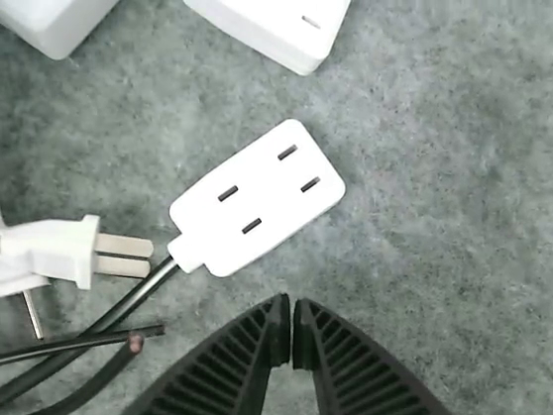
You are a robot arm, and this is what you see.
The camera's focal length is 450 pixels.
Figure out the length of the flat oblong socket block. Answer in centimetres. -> 5.8 cm
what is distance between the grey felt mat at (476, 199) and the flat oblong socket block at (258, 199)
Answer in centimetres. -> 8.3 cm
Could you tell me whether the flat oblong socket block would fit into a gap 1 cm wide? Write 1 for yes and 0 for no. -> 0
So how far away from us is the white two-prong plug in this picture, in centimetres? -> 12.8 cm
